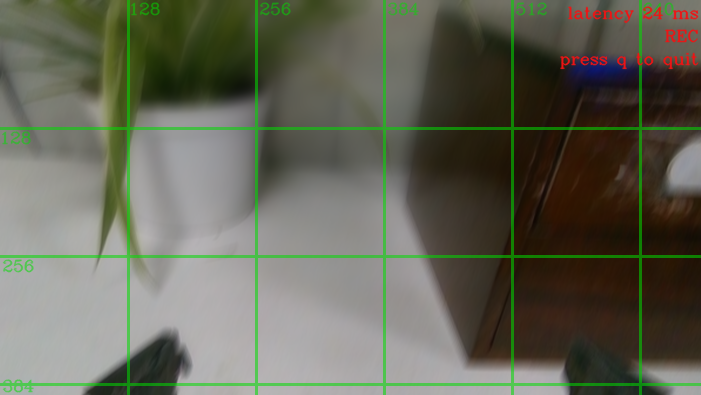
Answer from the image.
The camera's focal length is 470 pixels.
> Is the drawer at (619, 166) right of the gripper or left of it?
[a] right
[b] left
a
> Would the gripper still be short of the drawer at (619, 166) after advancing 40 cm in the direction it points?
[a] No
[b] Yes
a
